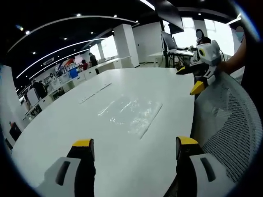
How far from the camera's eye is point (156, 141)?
0.684 ft

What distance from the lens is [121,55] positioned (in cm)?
421.2

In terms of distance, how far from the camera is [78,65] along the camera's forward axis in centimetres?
410.5

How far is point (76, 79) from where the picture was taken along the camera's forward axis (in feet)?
6.364

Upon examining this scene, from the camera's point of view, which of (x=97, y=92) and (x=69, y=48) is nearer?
(x=97, y=92)

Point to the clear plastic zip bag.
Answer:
[131, 115]

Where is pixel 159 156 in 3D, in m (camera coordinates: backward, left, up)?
(-0.169, -0.062, -0.139)

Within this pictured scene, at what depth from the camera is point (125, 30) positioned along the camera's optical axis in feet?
11.164

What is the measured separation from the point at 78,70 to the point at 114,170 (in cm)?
499.4

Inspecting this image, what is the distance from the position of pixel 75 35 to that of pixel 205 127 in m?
5.298

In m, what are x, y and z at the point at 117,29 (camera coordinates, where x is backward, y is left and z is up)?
(-3.482, 0.849, 3.648)

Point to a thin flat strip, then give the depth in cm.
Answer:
(92, 94), 56.5 cm

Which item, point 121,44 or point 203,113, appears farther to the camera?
point 121,44

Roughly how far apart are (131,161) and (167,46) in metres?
0.964

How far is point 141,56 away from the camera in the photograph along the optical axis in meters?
4.728

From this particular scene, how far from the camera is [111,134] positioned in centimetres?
25.8

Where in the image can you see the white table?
(61, 135)

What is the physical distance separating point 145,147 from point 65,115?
0.492m

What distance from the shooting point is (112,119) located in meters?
0.316

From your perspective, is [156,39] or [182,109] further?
[156,39]
